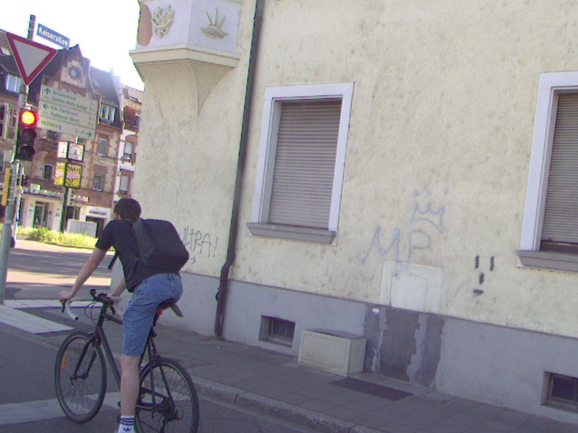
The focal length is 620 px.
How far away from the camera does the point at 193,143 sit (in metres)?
10.1

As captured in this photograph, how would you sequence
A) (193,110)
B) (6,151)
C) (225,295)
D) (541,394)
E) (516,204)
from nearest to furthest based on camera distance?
(541,394), (516,204), (225,295), (193,110), (6,151)

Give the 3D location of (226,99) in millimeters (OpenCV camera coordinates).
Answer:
(-905, -1690, 9699)

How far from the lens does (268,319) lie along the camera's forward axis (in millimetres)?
8766

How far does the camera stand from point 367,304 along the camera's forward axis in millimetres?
7668

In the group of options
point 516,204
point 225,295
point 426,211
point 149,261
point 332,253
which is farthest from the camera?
point 225,295

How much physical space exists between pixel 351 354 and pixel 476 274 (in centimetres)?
175

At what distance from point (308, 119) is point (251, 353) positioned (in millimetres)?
3232

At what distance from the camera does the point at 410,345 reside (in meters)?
7.19

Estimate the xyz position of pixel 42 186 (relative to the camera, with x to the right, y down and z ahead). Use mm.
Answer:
(-22912, -2526, 62301)

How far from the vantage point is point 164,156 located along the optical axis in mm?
10467

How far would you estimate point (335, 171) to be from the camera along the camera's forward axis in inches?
326

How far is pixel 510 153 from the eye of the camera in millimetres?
6725

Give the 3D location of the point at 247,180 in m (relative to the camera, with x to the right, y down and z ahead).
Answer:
(-0.57, -0.49, 9.23)

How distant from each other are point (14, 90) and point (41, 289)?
53544mm

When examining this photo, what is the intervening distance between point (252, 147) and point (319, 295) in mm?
2432

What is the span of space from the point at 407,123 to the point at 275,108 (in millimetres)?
2243

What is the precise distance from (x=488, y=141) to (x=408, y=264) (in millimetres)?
1687

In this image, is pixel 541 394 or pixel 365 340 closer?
pixel 541 394

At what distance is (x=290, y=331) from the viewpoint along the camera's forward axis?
8661mm

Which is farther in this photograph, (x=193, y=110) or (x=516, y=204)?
(x=193, y=110)

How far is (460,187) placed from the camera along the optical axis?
7103mm

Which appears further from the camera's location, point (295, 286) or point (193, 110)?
point (193, 110)
